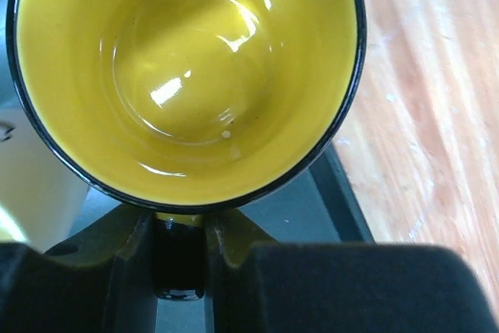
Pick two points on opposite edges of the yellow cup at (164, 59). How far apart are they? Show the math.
Physical size ≈ 9.0 cm
Edges: (10, 59), (362, 59)
Apparent size = 362 - 10 = 352 px
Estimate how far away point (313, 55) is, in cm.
11.4
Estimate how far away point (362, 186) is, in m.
0.242
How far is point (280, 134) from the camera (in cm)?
11.7
